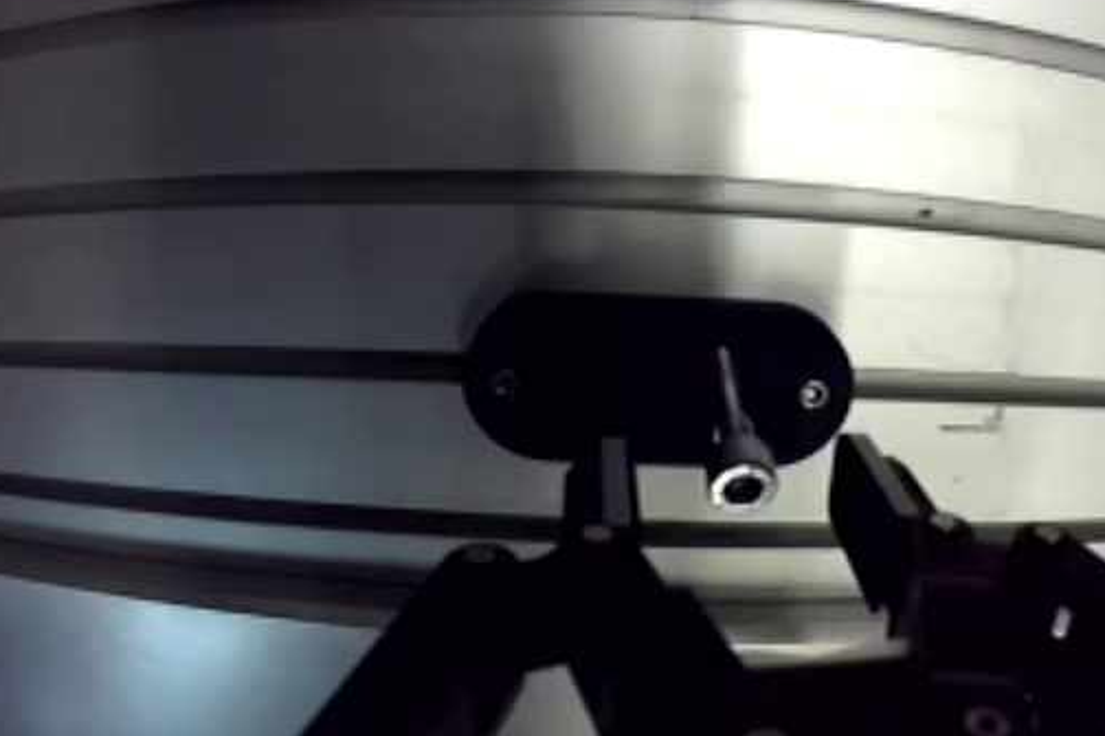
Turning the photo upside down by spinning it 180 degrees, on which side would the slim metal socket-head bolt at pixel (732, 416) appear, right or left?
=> left
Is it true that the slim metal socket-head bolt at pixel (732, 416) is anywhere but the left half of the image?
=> yes
